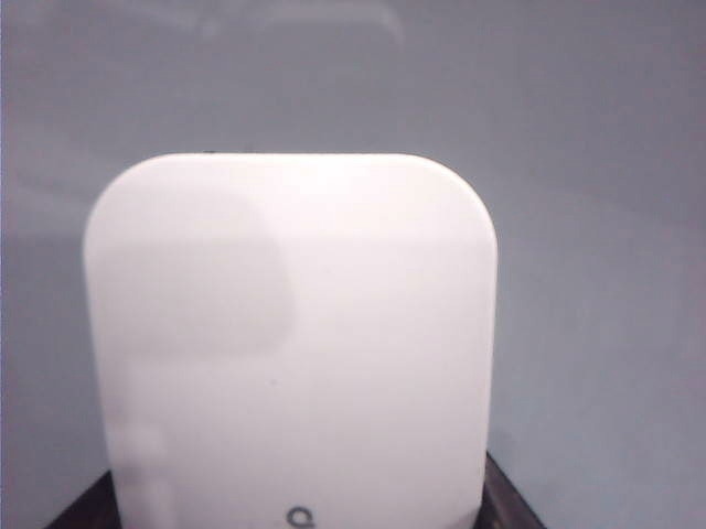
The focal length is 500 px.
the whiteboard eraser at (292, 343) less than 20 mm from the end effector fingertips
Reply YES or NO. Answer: NO
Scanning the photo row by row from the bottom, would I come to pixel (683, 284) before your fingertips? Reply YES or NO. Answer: NO
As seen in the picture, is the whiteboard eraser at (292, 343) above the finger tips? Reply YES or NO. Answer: YES
